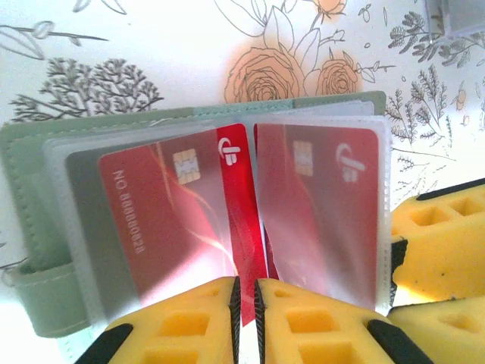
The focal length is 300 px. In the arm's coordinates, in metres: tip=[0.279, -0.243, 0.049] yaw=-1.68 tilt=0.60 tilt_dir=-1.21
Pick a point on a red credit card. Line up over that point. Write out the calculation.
Red credit card: pixel (246, 250)
Spot straight below the gripper: (219, 263)
Error right in the image ≈ 0.013 m
Error up in the image ≈ 0.001 m
Image right, in the arm's axes = (cos(yaw), sin(yaw)) = (cos(-1.68), sin(-1.68)) = (-0.109, -0.994)
Image up, in the arm's axes = (-sin(yaw), cos(yaw)) = (0.994, -0.109)
Move = error right × image right + error up × image up = 0.013 × (-0.109, -0.994) + 0.001 × (0.994, -0.109) = (0.000, -0.013) m
Goal = tip + move = (0.279, -0.243) + (0.000, -0.013) = (0.279, -0.256) m
Length of the move = √(0.000² + (-0.013)²) = 0.013 m
Lined up before the move (within 0.02 m)? 0.013 < 0.02, so yes
